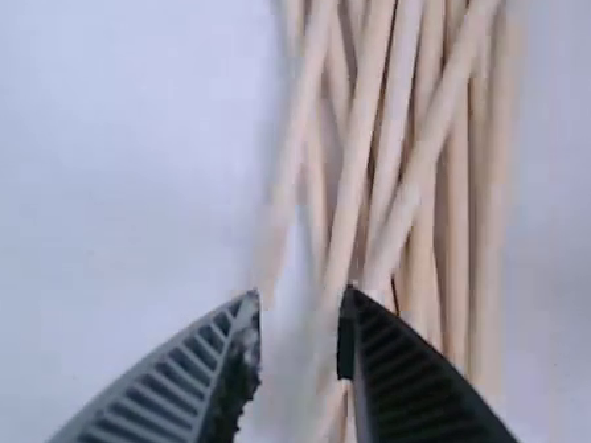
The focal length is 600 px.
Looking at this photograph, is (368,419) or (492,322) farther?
(492,322)

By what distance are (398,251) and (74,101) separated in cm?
9.2

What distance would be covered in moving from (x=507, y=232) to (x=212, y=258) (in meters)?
0.08

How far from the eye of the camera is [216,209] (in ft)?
0.51

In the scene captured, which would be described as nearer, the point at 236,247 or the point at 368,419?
the point at 368,419

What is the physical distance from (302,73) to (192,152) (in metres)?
0.04

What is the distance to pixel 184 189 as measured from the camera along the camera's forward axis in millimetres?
156

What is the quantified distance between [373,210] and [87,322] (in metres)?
0.09

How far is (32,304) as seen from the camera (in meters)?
0.17

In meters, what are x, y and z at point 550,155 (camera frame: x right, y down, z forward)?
(0.062, -0.016, 0.145)

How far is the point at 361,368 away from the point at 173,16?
9.5cm

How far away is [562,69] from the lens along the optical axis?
0.461 ft

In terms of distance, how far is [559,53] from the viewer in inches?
5.49

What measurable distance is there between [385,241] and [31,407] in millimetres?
115

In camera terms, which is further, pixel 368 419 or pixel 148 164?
pixel 148 164

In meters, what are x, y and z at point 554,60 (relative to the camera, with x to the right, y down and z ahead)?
(0.061, -0.038, 0.140)

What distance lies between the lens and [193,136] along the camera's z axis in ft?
0.50

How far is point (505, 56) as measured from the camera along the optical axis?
0.14 meters

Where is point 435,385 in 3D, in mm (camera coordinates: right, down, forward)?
(23, 27, 99)

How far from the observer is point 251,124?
0.15 metres

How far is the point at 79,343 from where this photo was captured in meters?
0.17
